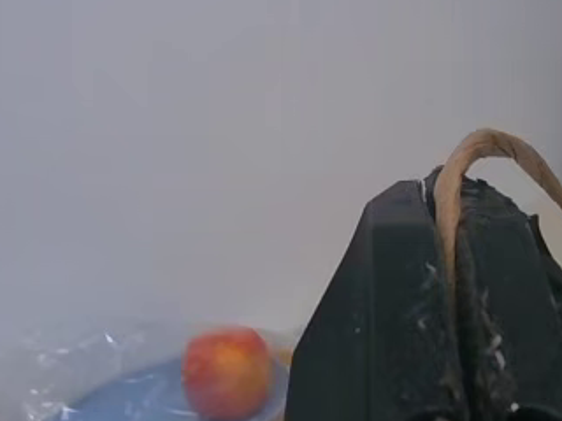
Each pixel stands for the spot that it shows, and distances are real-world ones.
What distance separates point <174, 369> from point <446, 241>? -> Approx. 54.8 cm.
Would you say point <515, 325> is behind point <136, 363>, depth-wise, from the camera's view? -> No.
depth of point <427, 264> -> Approx. 7.0 cm.
What is the distance between point <204, 420> and point <515, 325>, measured point to point? -> Approx. 51.5 cm.
What's the depth of point <204, 420> in this frame? -> Approx. 55.2 cm.
What is the distance between point <136, 363> and point <46, 362>, measured point to point? -> Approx. 7.9 cm.
Which sits in front relative to the camera, point <174, 369> or point <446, 241>? -> Point <446, 241>.
